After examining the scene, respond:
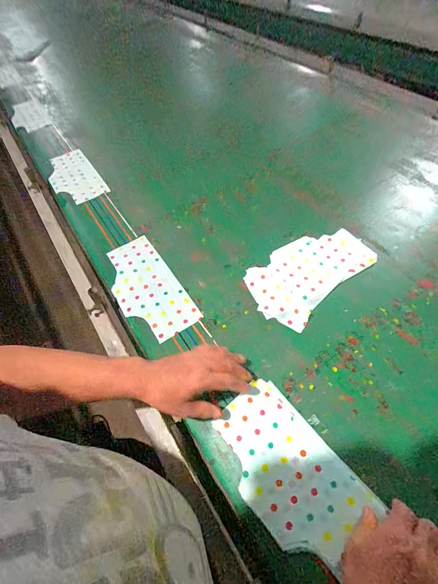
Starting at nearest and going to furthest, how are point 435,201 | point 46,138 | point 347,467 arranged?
point 347,467, point 435,201, point 46,138

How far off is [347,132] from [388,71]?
70.3cm

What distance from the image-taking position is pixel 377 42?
149.0cm

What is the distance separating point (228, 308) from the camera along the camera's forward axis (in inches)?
24.65

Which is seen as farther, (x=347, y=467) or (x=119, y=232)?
(x=119, y=232)

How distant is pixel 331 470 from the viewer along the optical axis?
1.474 feet

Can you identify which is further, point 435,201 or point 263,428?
point 435,201

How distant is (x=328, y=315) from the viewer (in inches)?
23.73

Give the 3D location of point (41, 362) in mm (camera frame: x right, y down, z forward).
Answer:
(-240, 95, 399)

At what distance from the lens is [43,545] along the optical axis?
0.697ft

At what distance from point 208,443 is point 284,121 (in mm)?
1163

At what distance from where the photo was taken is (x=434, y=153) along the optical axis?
3.097 feet

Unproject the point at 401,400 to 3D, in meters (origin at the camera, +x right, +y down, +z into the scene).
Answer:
(0.312, 0.185, 0.504)

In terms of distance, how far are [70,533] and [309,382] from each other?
0.410 metres

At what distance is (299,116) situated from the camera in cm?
117.3

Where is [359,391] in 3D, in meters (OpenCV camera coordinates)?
(0.245, 0.173, 0.516)

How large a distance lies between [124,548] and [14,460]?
121 mm

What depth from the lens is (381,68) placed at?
1.418 m

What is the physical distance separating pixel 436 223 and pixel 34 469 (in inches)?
36.71

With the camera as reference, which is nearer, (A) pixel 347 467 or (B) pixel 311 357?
(A) pixel 347 467

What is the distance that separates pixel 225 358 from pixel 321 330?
0.222 metres

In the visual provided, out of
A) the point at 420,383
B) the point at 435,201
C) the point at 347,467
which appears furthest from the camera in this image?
the point at 435,201

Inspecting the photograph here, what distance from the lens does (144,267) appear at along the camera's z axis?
70.7 centimetres
